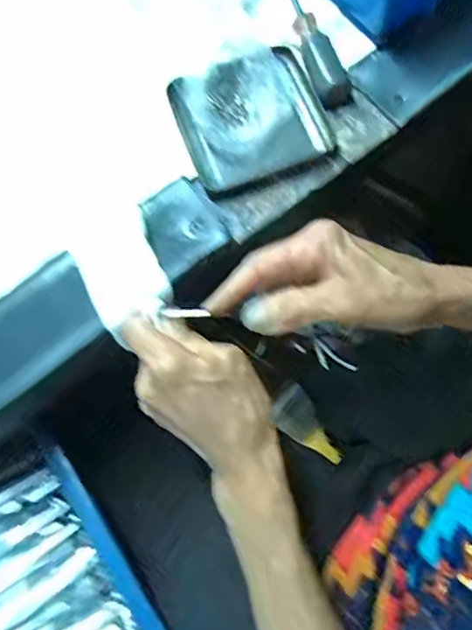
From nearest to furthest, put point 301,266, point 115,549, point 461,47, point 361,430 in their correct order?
point 301,266 < point 461,47 < point 115,549 < point 361,430

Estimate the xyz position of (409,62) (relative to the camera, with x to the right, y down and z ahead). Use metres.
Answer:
(0.125, -0.182, 0.379)

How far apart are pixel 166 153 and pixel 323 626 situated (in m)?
0.330

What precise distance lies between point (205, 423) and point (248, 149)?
185 millimetres

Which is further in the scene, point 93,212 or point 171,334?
point 93,212

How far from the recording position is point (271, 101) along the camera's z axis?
1.202 ft

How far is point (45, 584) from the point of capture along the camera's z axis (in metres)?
0.423

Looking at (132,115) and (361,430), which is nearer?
(132,115)

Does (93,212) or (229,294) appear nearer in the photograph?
(229,294)

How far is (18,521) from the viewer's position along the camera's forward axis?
1.432 ft

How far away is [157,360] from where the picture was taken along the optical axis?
0.993 feet

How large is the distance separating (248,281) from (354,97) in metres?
0.170

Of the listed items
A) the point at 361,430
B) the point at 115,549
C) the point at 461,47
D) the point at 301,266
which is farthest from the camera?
the point at 361,430

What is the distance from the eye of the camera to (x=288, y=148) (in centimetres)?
36.7

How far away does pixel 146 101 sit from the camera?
16.31 inches

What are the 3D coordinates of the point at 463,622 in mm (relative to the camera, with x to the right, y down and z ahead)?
(104, 139, 272)

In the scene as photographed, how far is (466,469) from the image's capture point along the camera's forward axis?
34.6 cm

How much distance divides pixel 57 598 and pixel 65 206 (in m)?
0.291

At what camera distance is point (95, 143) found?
41.8 cm

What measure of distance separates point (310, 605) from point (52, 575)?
0.223 metres

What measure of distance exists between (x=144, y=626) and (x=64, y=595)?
0.067 m

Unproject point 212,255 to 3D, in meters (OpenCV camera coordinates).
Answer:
(-0.015, -0.038, 0.345)

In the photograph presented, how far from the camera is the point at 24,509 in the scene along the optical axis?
0.440 m
